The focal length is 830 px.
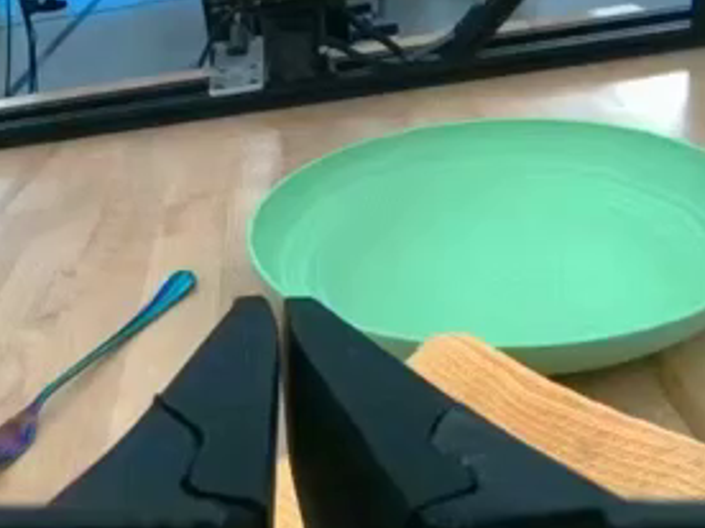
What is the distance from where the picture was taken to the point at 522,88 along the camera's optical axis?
28.38 inches

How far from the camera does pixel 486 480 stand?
6.5 centimetres

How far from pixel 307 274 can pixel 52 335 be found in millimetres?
145

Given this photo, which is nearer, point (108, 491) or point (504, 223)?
point (108, 491)

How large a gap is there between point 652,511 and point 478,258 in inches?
16.68

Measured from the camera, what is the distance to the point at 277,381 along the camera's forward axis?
0.269ft

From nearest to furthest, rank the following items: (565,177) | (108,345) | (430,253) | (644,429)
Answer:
(644,429) < (108,345) < (430,253) < (565,177)

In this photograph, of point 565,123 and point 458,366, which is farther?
point 565,123

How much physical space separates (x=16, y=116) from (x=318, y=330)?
781mm

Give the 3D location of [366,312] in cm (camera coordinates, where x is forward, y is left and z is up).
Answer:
(42.1, -0.5, -2.4)

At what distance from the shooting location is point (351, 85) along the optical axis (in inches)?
29.44

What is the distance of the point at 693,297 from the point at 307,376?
34.7 cm

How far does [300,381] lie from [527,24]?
0.804m

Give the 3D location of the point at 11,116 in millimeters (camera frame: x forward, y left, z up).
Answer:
(785, 344, 149)

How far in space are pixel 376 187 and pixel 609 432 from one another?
285 mm

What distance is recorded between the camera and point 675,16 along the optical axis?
799 millimetres

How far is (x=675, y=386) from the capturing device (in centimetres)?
36.8

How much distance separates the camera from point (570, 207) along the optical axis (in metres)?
0.492

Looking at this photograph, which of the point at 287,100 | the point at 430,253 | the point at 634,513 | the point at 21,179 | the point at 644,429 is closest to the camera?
the point at 634,513

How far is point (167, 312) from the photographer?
45.4 centimetres

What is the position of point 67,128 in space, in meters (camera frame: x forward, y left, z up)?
(0.740, 0.267, 0.126)

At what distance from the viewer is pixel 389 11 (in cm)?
107.8

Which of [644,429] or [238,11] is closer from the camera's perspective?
[644,429]
